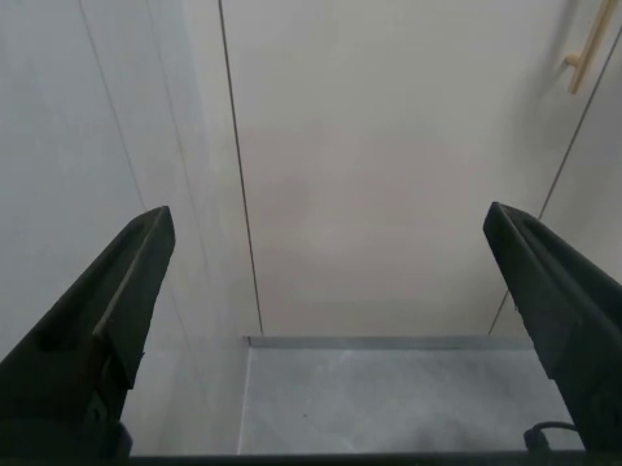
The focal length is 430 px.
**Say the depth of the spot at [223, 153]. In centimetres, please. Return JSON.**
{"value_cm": 52}

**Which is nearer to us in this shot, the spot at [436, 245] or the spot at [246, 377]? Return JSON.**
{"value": "spot at [436, 245]"}

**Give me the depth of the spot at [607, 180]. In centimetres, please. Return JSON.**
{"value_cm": 54}

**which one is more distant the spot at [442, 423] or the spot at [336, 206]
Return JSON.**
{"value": "spot at [442, 423]"}

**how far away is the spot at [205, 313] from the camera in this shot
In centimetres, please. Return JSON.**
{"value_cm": 49}

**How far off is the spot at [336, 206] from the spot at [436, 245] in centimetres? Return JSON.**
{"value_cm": 16}

